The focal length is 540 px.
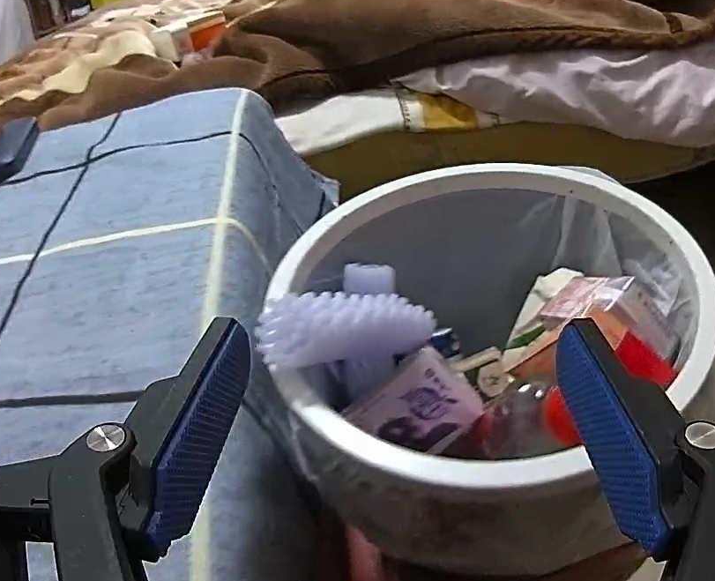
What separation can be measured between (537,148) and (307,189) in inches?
13.70

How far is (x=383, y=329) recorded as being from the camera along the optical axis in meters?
0.271

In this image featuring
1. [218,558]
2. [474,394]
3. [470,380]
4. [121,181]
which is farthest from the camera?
[121,181]

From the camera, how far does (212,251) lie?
34.6 centimetres

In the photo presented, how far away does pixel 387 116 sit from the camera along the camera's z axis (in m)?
0.736

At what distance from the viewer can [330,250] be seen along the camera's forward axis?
336 millimetres

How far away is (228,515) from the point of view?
0.208 meters

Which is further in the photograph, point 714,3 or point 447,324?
point 714,3

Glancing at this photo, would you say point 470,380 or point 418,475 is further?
point 470,380

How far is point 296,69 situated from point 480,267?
21.57 inches

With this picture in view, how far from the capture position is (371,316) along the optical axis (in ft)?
0.868

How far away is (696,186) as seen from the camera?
3.525 ft

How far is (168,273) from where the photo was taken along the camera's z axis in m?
0.333

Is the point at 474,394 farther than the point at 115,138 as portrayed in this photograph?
No

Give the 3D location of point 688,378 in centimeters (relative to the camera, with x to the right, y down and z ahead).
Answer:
(14.0, 4.4, 20.2)

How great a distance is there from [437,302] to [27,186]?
42.2 centimetres

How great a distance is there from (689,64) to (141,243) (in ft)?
2.504

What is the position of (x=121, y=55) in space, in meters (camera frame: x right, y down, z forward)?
(-0.454, -0.421, 0.886)

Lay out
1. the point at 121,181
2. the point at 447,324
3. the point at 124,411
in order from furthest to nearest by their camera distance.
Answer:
the point at 121,181 → the point at 447,324 → the point at 124,411

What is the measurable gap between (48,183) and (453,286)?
0.399m

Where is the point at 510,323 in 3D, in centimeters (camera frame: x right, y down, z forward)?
(11.0, 2.5, 38.3)

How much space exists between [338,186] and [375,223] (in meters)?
0.415

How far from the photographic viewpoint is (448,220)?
36.8 cm
